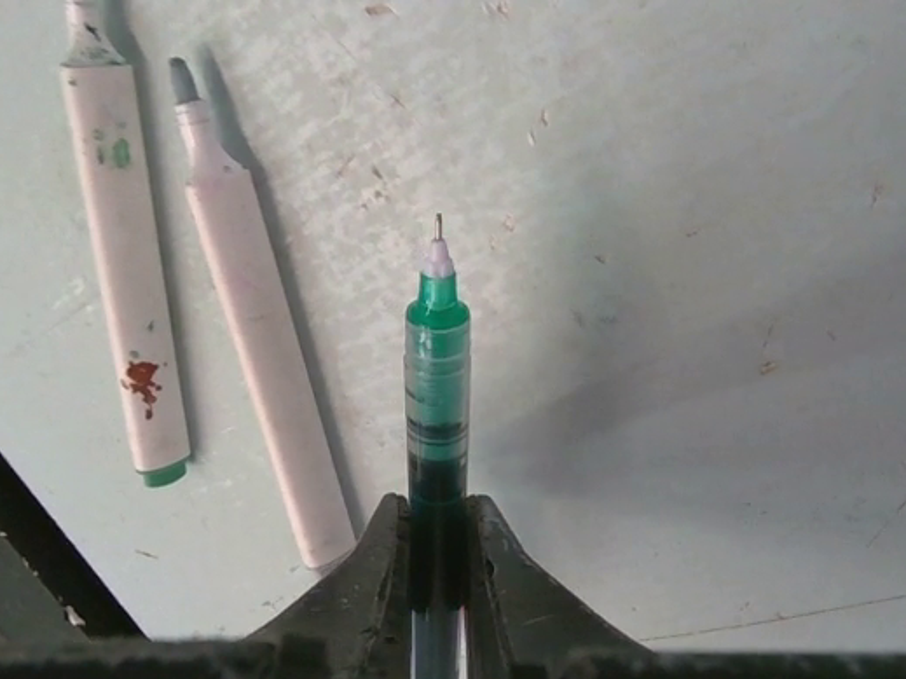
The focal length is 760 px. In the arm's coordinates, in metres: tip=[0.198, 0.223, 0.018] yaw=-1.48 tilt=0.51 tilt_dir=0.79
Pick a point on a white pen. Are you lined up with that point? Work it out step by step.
White pen: pixel (100, 88)
Spot straight below the gripper: (461, 474)
Error right in the image ≈ -0.065 m
Error up in the image ≈ 0.076 m
Image right, in the arm's axes = (cos(yaw), sin(yaw)) = (cos(-1.48), sin(-1.48)) = (0.091, -0.996)
Image up, in the arm's axes = (-sin(yaw), cos(yaw)) = (0.996, 0.091)
Move = error right × image right + error up × image up = -0.065 × (0.091, -0.996) + 0.076 × (0.996, 0.091) = (0.070, 0.072) m
Target = tip + move = (0.198, 0.223) + (0.070, 0.072) = (0.268, 0.295) m
Length of the move = √(0.070² + 0.072²) = 0.100 m
Lined up (within 0.02 m)? 0.100 ≥ 0.02, so no
